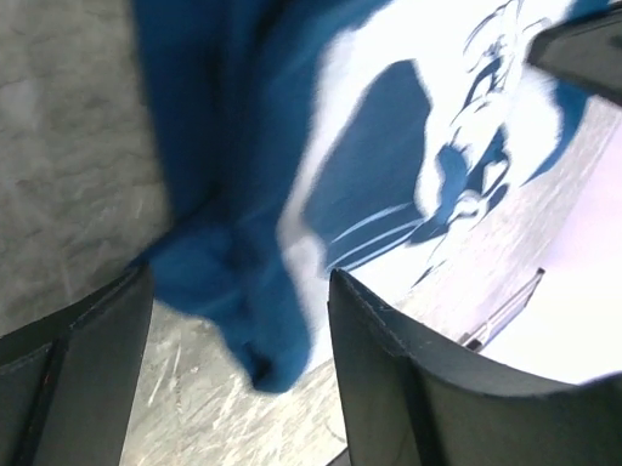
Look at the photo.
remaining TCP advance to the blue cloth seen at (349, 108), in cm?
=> 2.7 centimetres in the pointing direction.
